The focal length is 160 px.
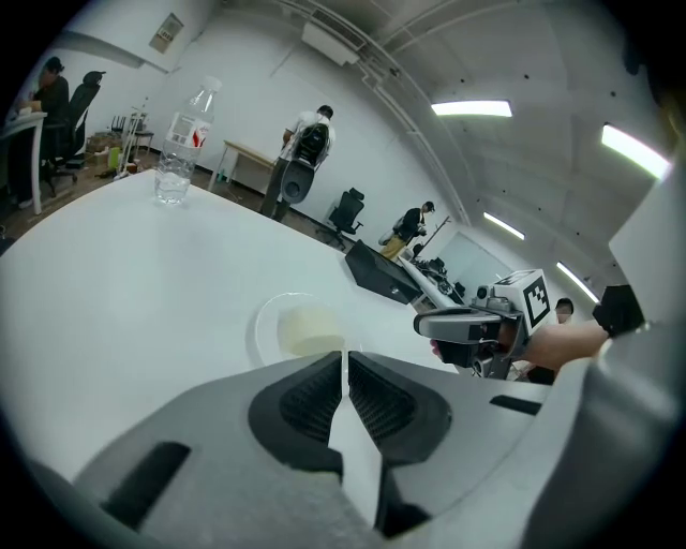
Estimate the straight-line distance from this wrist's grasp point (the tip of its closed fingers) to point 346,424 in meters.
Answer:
0.105

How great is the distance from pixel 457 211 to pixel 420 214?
2.842 m

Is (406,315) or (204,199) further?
(406,315)

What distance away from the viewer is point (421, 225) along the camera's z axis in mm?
2611

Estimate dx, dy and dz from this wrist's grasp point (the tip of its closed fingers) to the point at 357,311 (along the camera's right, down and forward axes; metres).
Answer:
(0.020, 0.022, 0.210)

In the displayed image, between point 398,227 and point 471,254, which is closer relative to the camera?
point 398,227

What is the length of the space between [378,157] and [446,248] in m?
3.645

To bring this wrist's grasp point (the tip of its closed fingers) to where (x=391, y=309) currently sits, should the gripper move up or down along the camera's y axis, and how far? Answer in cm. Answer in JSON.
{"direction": "down", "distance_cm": 4.4}

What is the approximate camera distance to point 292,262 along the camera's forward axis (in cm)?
31.7

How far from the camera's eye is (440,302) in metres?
1.202

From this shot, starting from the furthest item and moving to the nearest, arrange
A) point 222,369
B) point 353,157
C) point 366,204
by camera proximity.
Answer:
point 366,204, point 353,157, point 222,369

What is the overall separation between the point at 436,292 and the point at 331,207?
260.4 cm

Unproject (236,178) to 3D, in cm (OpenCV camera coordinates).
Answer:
(-188.7, -169.0, 230.7)

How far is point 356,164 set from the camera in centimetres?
278.4

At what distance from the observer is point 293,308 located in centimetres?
22.4

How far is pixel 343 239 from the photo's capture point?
3527mm

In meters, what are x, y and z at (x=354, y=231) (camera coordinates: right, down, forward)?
(0.203, -0.820, 3.007)

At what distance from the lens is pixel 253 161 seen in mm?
2242

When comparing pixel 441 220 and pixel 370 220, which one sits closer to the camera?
pixel 370 220

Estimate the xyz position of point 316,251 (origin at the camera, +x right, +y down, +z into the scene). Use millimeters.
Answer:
(-72, -61, 427)

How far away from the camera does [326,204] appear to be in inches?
121.92

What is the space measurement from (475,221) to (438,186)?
189.6 centimetres

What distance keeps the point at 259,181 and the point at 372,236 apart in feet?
8.847

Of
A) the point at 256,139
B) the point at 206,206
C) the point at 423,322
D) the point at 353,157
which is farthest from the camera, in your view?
the point at 353,157

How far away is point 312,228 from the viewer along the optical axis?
2917 millimetres

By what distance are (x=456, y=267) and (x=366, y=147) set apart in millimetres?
4122

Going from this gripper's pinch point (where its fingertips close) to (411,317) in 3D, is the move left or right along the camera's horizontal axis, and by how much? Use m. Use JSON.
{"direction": "right", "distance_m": 0.199}
